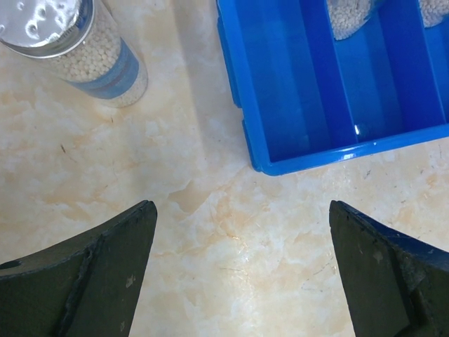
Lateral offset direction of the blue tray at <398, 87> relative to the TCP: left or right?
Right
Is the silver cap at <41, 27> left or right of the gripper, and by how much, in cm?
10.5 centimetres to the left
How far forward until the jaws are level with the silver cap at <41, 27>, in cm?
7.6 centimetres
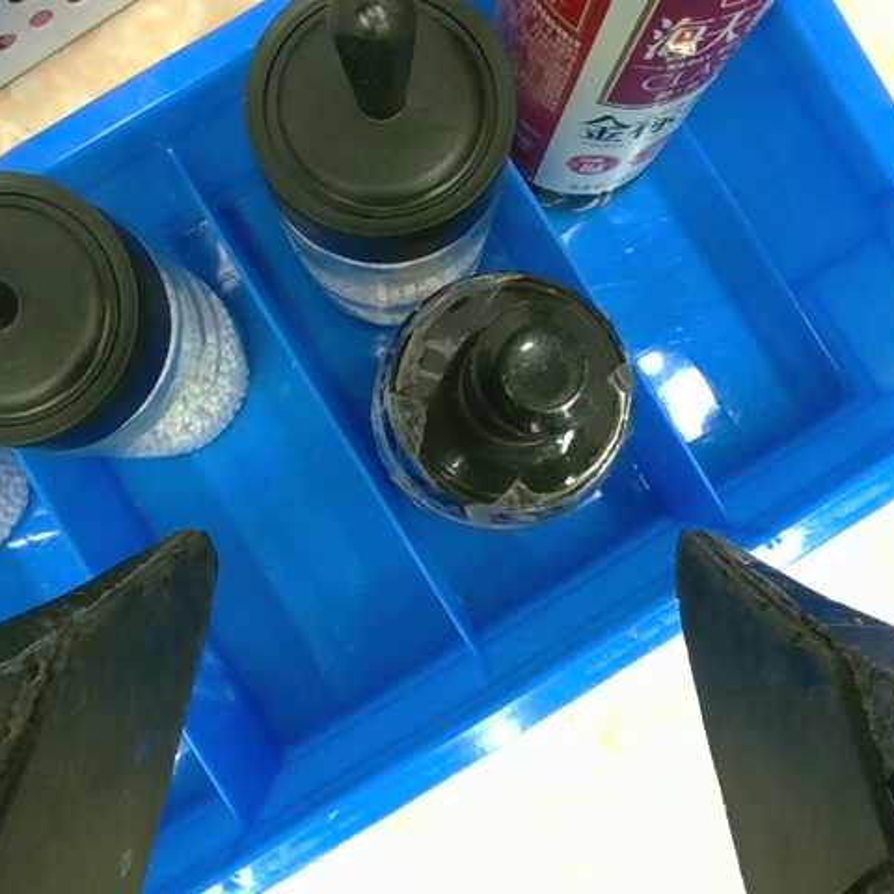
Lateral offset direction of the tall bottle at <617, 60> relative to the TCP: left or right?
Right
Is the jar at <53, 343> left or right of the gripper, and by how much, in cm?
8.6 centimetres to the left
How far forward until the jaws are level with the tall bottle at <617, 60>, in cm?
10.0 centimetres
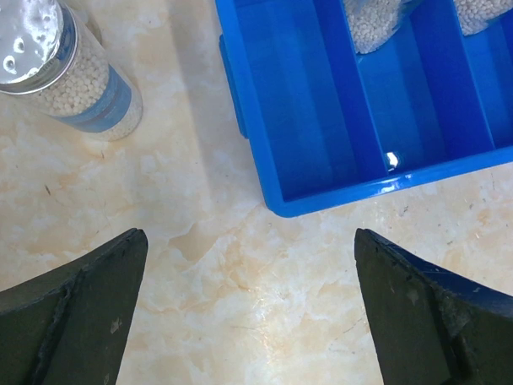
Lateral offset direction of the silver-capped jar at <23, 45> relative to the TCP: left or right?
Left
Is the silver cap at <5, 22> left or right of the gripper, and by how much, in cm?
11.5 centimetres to the left
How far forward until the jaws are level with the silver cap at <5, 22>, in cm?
8.9 centimetres
